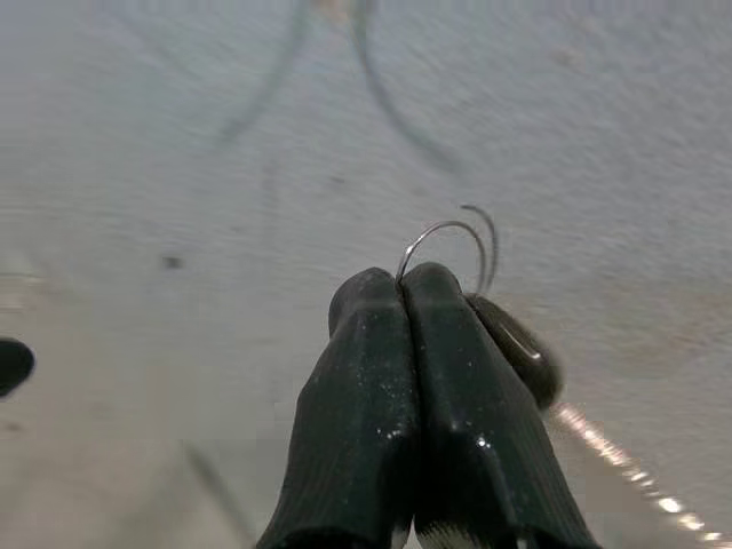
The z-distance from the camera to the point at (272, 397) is 0.203 meters.
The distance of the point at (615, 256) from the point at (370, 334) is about 0.087 meters.
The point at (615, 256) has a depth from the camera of 0.124 meters.
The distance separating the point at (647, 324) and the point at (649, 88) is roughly 0.062 meters.
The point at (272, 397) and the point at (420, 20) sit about 0.156 meters from each other.
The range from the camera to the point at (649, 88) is 0.116 meters.
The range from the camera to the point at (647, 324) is 0.128 meters.
